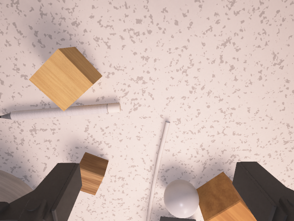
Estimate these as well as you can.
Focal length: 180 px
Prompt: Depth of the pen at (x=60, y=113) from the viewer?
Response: About 7.6 inches

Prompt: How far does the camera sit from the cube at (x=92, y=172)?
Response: About 7.8 inches

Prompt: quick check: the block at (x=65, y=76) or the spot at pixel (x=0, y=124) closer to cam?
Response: The block at (x=65, y=76)

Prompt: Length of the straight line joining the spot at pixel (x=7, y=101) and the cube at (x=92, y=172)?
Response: About 4.8 inches

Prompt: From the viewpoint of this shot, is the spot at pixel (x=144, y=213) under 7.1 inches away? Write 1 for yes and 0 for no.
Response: 0

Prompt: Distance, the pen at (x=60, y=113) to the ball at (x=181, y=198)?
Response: About 6.4 inches

